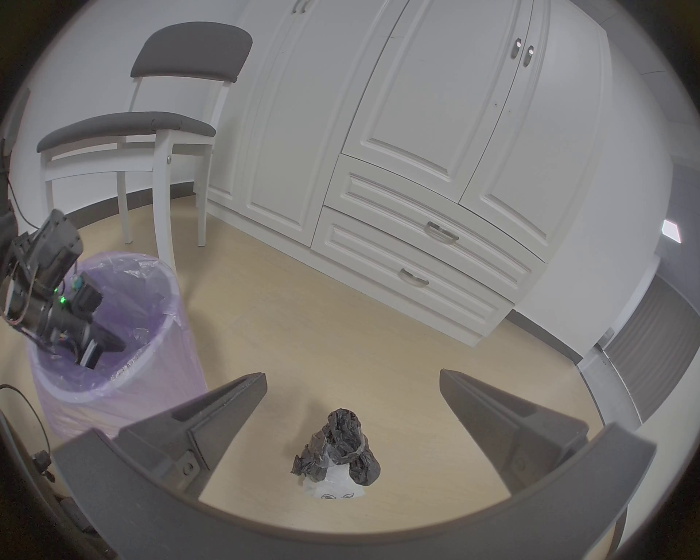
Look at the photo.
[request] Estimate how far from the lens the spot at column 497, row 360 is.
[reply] 0.696m.
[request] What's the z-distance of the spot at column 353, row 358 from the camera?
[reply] 0.486m.
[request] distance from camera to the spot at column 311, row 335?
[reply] 0.504m.
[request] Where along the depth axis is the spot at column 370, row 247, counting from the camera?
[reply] 0.652m.
